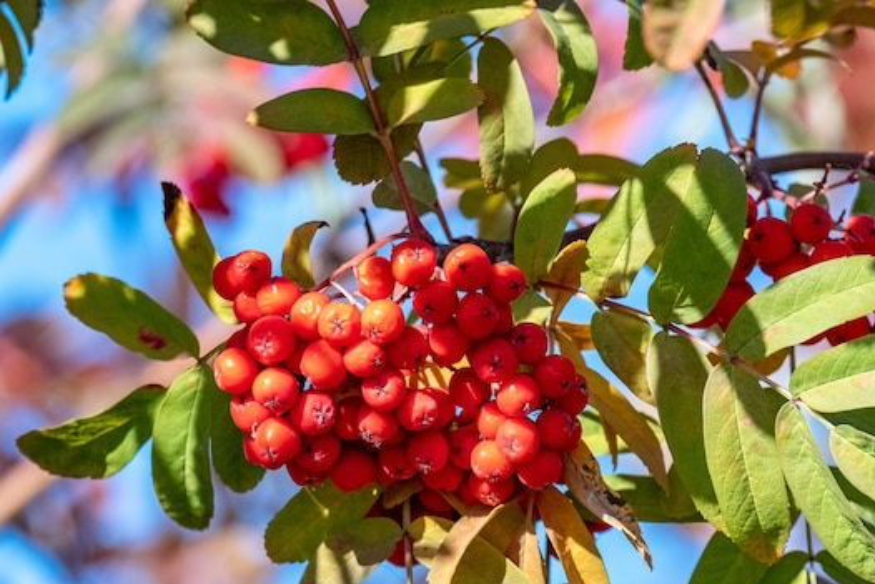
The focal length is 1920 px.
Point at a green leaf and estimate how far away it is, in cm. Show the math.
Position in the image: (746, 463)
Endpoints: (726, 363), (766, 563)
Size in the image = √((766 - 726)² + (563 - 363)²) = 204 px
True size ≈ 4.5 cm
Distance = focal length · true size / size in the image = 1920 · 4.5 / 204 = 42.4 cm
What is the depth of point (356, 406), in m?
0.435
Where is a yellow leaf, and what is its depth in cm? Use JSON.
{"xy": [578, 559], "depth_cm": 43.6}
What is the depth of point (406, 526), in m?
0.454
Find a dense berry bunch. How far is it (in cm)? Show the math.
Position in the image: (400, 376)
Endpoints: (227, 346), (579, 410)
Size in the image = √((579 - 227)² + (410 - 346)²) = 358 px
True size ≈ 8.0 cm
Distance = focal length · true size / size in the image = 1920 · 8.0 / 358 = 42.9 cm
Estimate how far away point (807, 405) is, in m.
0.431
